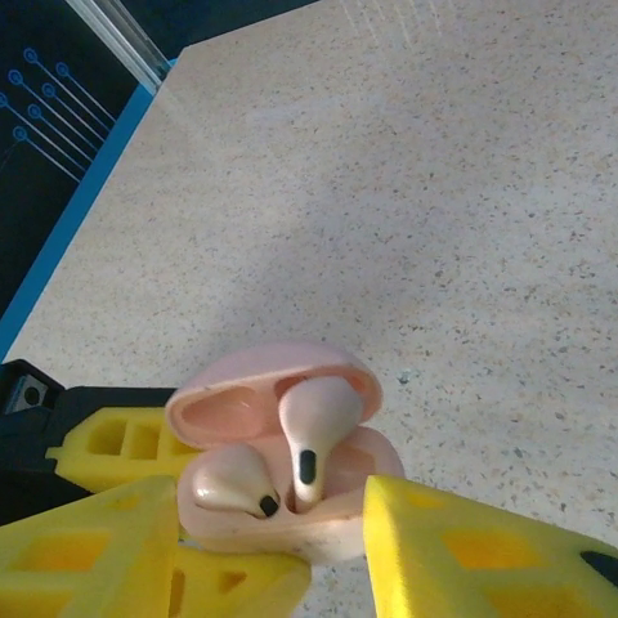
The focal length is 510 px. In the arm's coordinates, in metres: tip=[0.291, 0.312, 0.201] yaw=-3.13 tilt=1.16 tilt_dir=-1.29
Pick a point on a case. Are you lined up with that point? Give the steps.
Case: at (287, 536)
Going straight down, the gripper lands at: (287, 509)
Gap right in the image ≈ -0.003 m
Gap up in the image ≈ -0.003 m
Image right, in the arm's axes = (cos(yaw), sin(yaw)) = (cos(-3.13), sin(-3.13)) = (-1.000, -0.012)
Image up, in the arm's axes = (-sin(yaw), cos(yaw)) = (0.012, -1.000)
Move = gap right × image right + gap up × image up = -0.003 × (-1.000, -0.012) + (-0.003) × (0.012, -1.000) = (0.003, 0.003) m
Target = tip + move = (0.291, 0.312) + (0.003, 0.003) = (0.294, 0.315) m
Distance to move = √(0.003² + 0.003²) = 0.004 m
Lined up (within 0.02 m)? 0.004 < 0.02, so yes
